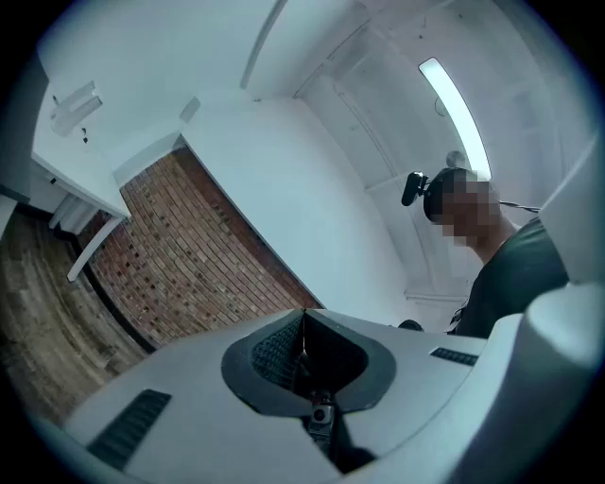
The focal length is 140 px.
Estimate the distance between the camera and the surface at (222,312). (Unit: meters) Answer in a sentence.
=> By my estimate, the surface at (222,312) is 0.98 meters from the camera.
Estimate the distance between the camera and the surface at (304,171). (Unit: meters) Answer in a sentence.
=> By my estimate, the surface at (304,171) is 1.34 meters from the camera.
Estimate the distance between the camera and the surface at (193,273). (Unit: meters) Answer in a sentence.
=> By my estimate, the surface at (193,273) is 0.90 meters from the camera.
Estimate the distance between the camera and the surface at (305,151). (Unit: meters) Answer in a sentence.
=> By my estimate, the surface at (305,151) is 1.36 meters from the camera.
Estimate the distance between the camera and the surface at (180,267). (Unit: meters) Answer in a sentence.
=> By my estimate, the surface at (180,267) is 0.85 meters from the camera.
Estimate the distance between the camera and the surface at (383,194). (Unit: meters) Answer in a sentence.
=> By my estimate, the surface at (383,194) is 1.70 meters from the camera.
Is the surface at (384,316) less than 3 meters from the camera?
=> Yep.
Measure the surface at (180,267) to the surface at (383,194), straight line. (Unit: meters) Answer in a sentence.
=> The surface at (180,267) and the surface at (383,194) are 2.31 meters apart.
